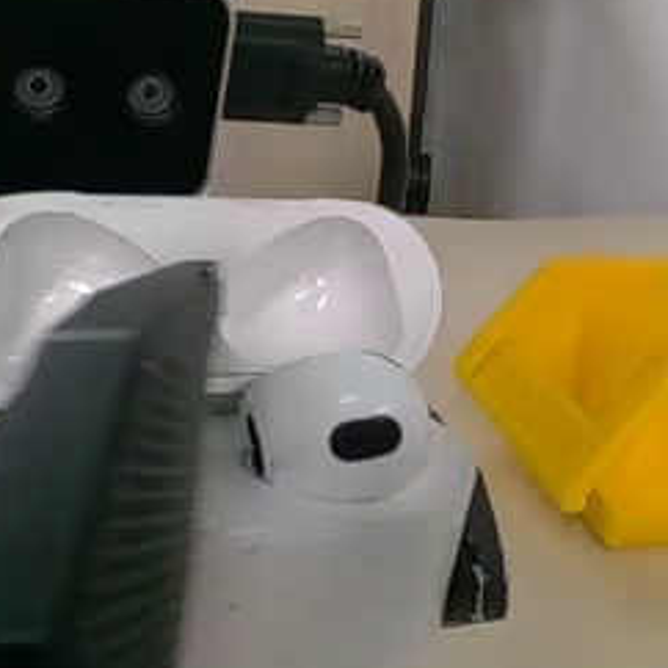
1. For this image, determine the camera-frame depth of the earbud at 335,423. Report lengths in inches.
4.1 in from the camera.
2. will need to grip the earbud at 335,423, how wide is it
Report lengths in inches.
Somewhere near 0.7 in.
